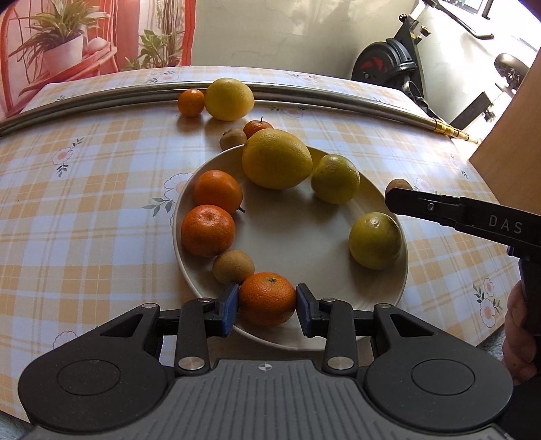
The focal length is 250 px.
Q: Does point 413,295 fall at a range of less than 0.088 m from the camera? Reply YES or NO.
A: NO
Q: For this image, determine the depth of the cream plate located at 304,237. (Unit: m)
A: It's 0.215 m away.
Q: Distance from camera to point 405,51 minus distance to point 406,227: what is it? (Unit: m)
A: Around 0.589 m deeper.
Q: I'd like the distance from the camera to the tangerine located at 267,298. (Unit: m)
A: That's 0.131 m.
Q: Is point 97,285 or is point 255,114 the farther one from the camera?
A: Point 255,114, by depth.
